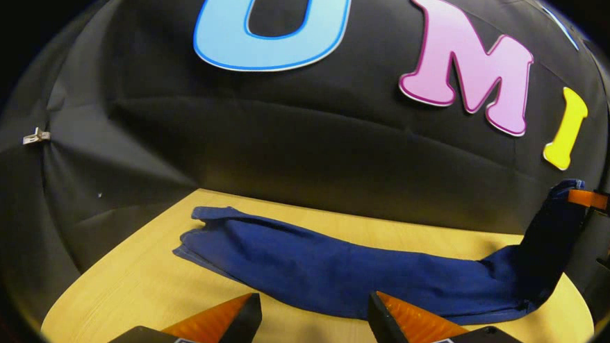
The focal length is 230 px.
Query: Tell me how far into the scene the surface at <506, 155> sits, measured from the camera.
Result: About 358 mm.
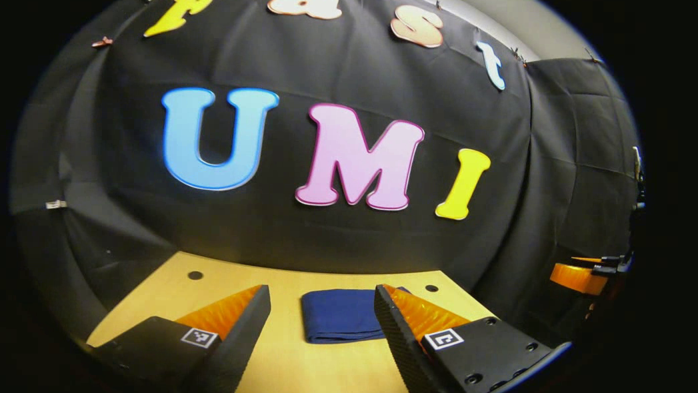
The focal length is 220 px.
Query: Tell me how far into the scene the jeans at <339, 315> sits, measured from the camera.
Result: About 522 mm.
